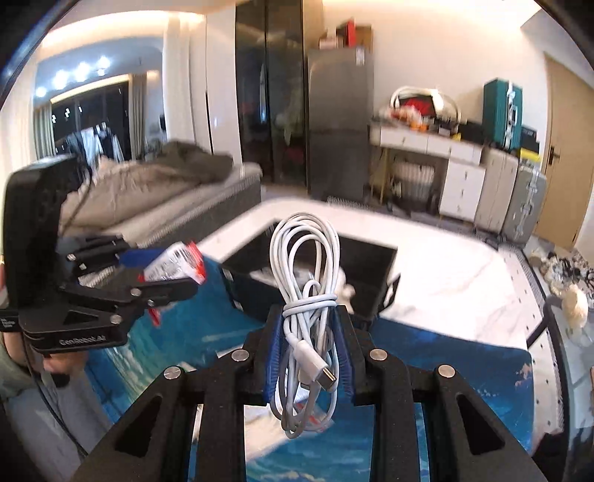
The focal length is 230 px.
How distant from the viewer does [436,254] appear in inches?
13.82

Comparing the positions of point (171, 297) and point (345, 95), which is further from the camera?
point (345, 95)

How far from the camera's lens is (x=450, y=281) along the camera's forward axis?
29.5 centimetres

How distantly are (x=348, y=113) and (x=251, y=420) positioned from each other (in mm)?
1881

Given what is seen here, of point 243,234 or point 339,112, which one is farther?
point 339,112

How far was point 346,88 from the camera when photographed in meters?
1.387

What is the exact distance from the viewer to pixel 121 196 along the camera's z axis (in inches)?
29.97

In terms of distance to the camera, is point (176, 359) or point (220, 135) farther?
point (220, 135)

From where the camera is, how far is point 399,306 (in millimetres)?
264

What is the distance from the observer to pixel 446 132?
1.339m

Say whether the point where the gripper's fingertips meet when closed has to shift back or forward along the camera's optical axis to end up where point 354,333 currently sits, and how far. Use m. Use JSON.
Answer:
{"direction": "back", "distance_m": 0.040}

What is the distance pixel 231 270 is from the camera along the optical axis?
23.2cm

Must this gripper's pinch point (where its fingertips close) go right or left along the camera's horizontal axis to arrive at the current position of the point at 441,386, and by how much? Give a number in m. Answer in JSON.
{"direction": "right", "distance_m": 0.041}

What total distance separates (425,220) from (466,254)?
156.9 cm

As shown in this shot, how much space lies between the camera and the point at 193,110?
208.8cm

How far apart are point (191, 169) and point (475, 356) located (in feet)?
3.786

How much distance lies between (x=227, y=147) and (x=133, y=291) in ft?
8.535

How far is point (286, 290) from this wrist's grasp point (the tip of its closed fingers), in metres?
0.024

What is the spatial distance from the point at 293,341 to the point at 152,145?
370.1cm

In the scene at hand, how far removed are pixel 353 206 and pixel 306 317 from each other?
1.878 metres

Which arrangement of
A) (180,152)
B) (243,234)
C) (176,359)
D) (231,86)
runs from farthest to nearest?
1. (231,86)
2. (180,152)
3. (243,234)
4. (176,359)

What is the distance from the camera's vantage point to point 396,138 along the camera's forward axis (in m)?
1.505

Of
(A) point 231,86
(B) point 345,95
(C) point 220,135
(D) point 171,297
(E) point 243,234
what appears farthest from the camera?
(C) point 220,135

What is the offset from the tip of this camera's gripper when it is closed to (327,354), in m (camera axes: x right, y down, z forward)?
(0.009, 0.015, -0.017)

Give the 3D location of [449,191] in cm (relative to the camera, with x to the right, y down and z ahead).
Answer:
(113.6, -53.0, 152.7)

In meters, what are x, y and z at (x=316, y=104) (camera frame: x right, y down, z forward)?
(0.065, -1.236, 1.548)

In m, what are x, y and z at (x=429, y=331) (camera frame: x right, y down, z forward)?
(0.140, 0.086, 0.227)
